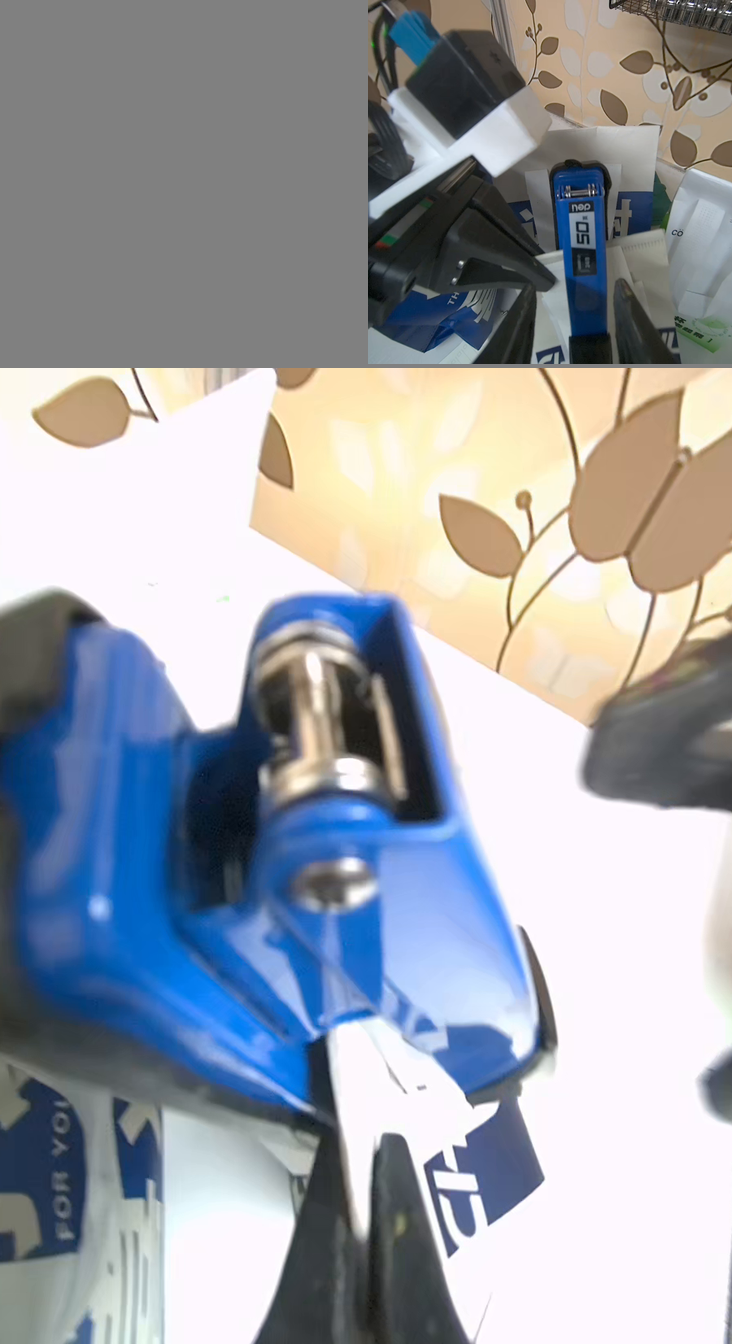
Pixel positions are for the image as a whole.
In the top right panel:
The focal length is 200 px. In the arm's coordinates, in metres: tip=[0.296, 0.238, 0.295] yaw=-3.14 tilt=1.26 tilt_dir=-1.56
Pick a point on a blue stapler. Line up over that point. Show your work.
Blue stapler: at (585, 240)
Spot straight below the gripper: (572, 303)
Offset right in the image ≈ 0.006 m
Offset up in the image ≈ 0.021 m
Image right, in the arm's axes = (cos(yaw), sin(yaw)) = (cos(-3.14), sin(-3.14)) = (-1.000, -0.002)
Image up, in the arm's axes = (-sin(yaw), cos(yaw)) = (0.002, -1.000)
Move = offset right × image right + offset up × image up = 0.006 × (-1.000, -0.002) + 0.021 × (0.002, -1.000) = (-0.006, -0.021) m
Goal = tip + move = (0.296, 0.238) + (-0.006, -0.021) = (0.290, 0.217) m
Length of the move = √((-0.006)² + (-0.021)²) = 0.022 m
Already lined up (within 0.02 m)? 0.022 ≥ 0.02, so no
